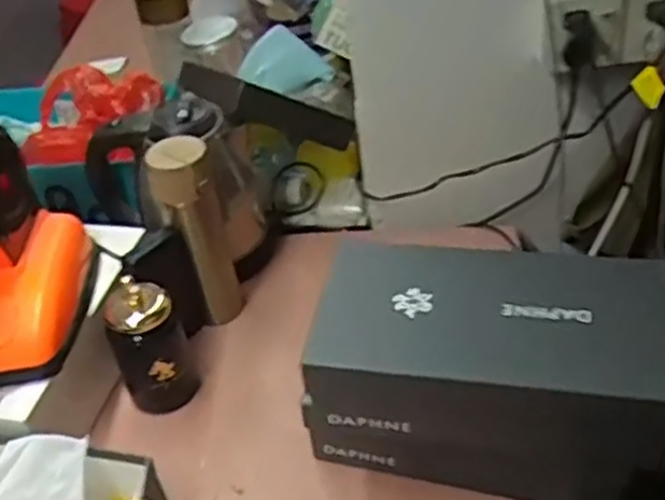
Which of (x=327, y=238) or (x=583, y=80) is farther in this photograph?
(x=327, y=238)

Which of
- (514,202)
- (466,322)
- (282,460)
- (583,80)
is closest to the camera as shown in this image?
(466,322)

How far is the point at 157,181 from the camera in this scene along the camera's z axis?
2.762 ft

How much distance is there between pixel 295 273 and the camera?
3.211 feet

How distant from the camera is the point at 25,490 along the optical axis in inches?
27.57

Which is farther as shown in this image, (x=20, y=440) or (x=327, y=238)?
(x=327, y=238)

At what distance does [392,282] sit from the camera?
687mm

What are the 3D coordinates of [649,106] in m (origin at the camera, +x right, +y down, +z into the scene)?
(0.341, -0.155, 0.845)

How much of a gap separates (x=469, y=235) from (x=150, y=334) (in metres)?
0.471

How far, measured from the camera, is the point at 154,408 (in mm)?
843

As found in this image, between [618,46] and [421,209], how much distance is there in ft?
1.022

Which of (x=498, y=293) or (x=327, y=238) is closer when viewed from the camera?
(x=498, y=293)

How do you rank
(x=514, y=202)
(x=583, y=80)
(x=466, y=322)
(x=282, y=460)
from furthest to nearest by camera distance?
(x=514, y=202) > (x=583, y=80) > (x=282, y=460) > (x=466, y=322)

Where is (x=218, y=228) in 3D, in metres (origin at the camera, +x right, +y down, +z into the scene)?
(-0.131, -0.024, 0.896)

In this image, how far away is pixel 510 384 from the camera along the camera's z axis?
1.991ft

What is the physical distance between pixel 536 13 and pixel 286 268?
424mm

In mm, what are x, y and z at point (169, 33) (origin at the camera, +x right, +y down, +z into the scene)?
(-262, -346, 1247)

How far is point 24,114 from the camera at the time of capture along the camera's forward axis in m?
1.181

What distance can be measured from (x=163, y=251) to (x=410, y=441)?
1.145 feet

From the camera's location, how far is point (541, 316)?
0.652 m

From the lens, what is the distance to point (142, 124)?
0.903 meters

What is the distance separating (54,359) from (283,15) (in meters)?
0.748

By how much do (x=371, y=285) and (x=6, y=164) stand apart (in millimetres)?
393
